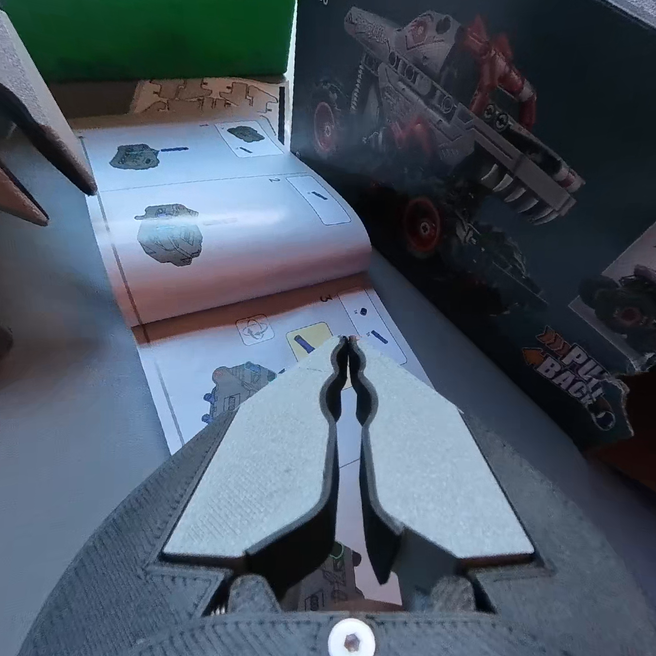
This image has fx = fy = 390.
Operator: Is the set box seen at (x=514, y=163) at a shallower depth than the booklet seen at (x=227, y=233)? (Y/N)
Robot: Y.
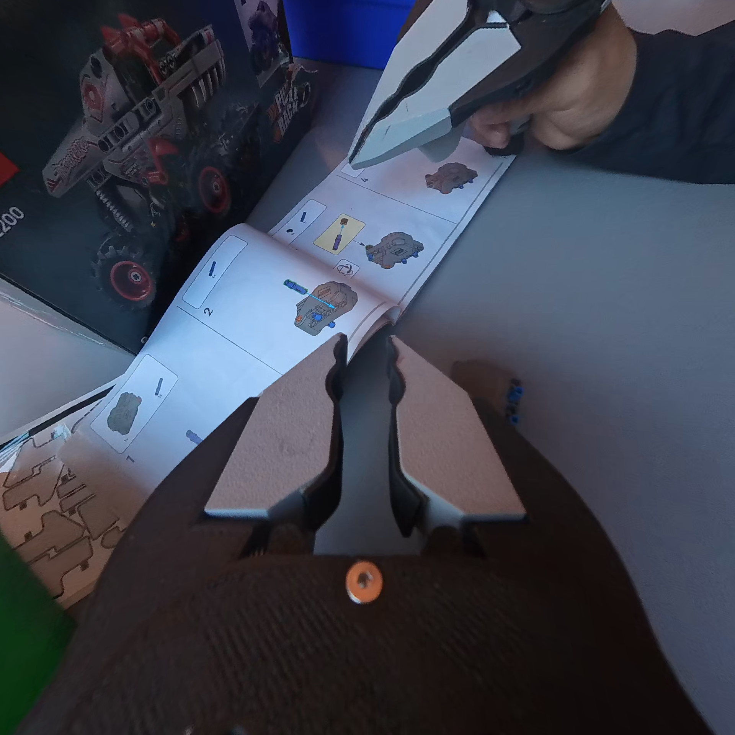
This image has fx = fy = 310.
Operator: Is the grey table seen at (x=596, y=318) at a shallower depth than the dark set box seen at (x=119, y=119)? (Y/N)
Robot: N.
